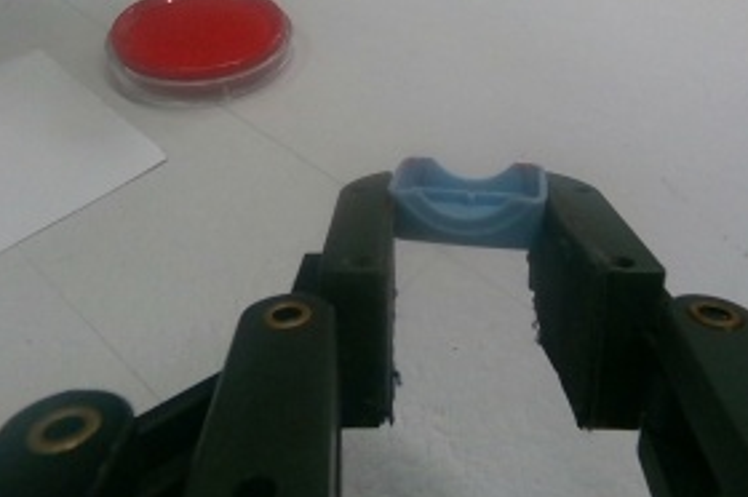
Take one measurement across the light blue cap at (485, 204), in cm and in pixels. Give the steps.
Real span: about 2.5 cm
Edges: (393, 200), (542, 208)
Span in the image = sqrt((542 - 393)^2 + (208 - 200)^2) = 149 px
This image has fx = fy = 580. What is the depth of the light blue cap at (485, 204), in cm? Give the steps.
Depth = focal length * real span / span in the image = 580 * 2.5 / 149 = 9.7 cm
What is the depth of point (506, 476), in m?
0.15
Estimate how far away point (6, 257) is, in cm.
18.3
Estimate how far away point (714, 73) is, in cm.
28.4
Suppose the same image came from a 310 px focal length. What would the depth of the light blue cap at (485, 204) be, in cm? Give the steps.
Depth = focal length * real span / span in the image = 310 * 2.5 / 149 = 5.2 cm
